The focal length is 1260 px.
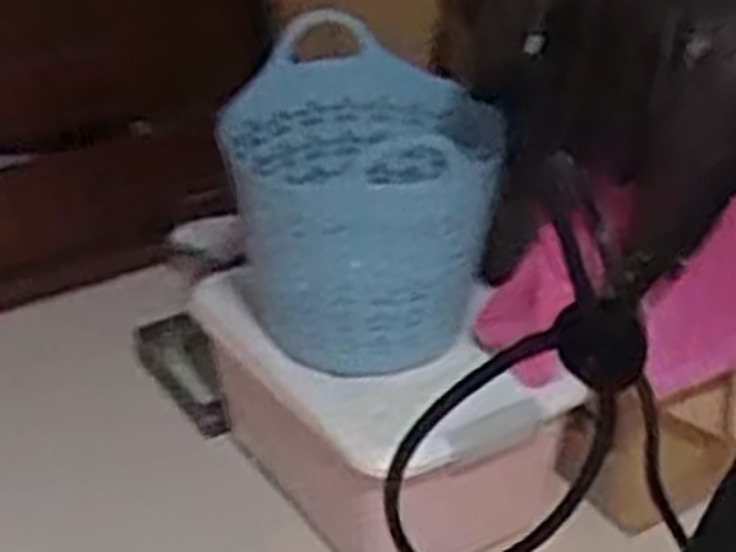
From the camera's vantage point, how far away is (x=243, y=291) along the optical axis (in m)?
1.593

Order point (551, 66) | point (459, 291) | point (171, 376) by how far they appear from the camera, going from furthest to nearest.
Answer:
point (171, 376) → point (459, 291) → point (551, 66)

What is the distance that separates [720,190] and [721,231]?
4.6cm

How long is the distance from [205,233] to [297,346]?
846 mm

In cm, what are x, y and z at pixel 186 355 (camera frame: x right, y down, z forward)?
(-28.7, 12.7, 199.9)

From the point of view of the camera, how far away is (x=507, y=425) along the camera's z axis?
158.1 centimetres

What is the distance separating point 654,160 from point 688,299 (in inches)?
7.70

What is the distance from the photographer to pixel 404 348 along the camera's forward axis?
63.25 inches

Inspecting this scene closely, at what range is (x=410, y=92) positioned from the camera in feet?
5.449

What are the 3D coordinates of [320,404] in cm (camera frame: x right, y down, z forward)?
(-5.9, 16.0, 155.7)

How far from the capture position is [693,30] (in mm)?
1313

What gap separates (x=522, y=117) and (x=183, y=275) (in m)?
1.112

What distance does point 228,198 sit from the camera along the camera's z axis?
7.671 feet

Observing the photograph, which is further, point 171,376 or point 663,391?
point 171,376

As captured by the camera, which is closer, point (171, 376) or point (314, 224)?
point (314, 224)

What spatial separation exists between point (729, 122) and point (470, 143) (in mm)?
287

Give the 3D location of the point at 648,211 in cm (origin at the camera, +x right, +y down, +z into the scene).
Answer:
(30.7, -7.1, 137.5)

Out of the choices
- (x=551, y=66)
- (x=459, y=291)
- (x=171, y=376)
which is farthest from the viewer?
(x=171, y=376)

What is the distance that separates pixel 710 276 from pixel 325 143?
1.796ft

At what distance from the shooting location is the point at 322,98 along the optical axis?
5.468 ft

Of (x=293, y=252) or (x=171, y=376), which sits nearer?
(x=293, y=252)

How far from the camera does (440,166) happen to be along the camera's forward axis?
1458 mm
